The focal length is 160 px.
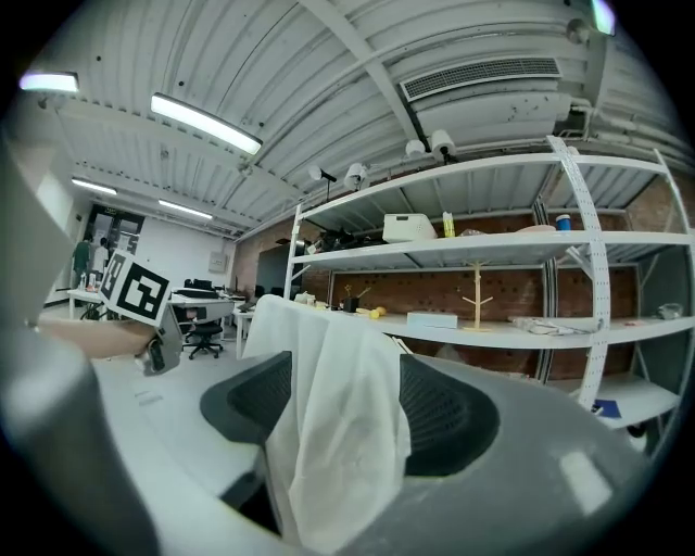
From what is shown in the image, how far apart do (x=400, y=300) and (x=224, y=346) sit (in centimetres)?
297.0

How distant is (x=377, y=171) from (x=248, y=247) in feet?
12.312

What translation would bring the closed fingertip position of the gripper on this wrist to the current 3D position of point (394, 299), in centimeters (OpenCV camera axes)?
(47.0, 17.2, 133.9)

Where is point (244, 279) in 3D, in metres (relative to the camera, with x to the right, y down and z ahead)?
(-2.475, 0.129, 3.737)

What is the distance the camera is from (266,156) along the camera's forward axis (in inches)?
71.91

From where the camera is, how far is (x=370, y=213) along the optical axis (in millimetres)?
1321

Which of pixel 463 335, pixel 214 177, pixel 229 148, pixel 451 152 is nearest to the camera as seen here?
pixel 463 335

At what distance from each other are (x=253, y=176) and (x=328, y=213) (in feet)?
5.165

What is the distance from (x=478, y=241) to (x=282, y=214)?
2.897 m

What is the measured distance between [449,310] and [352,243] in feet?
3.030

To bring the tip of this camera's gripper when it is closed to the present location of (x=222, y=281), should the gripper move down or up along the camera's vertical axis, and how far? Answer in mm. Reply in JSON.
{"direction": "down", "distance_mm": 173}

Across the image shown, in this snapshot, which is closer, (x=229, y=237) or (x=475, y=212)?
(x=475, y=212)

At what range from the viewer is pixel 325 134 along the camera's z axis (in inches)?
58.86

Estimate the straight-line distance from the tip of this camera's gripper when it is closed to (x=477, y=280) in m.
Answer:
0.843

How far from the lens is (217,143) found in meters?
1.461

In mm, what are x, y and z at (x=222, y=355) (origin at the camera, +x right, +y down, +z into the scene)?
(-1896, 1266, 2052)

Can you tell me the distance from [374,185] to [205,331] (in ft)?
9.738

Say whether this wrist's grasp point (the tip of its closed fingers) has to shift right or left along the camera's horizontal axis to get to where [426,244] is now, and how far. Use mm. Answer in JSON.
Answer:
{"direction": "right", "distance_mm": 405}

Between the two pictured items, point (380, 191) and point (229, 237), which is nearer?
point (380, 191)

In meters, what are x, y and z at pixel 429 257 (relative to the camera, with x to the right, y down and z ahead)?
(0.554, -0.107, 0.988)

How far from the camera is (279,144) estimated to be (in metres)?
1.638

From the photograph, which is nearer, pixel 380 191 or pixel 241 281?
pixel 380 191

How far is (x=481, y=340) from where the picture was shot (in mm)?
513

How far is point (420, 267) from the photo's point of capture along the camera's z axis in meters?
1.255

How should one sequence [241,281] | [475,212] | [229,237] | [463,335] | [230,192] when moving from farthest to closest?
1. [229,237]
2. [241,281]
3. [230,192]
4. [475,212]
5. [463,335]

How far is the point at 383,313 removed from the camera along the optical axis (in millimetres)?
1077

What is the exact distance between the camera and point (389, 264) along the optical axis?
1279mm
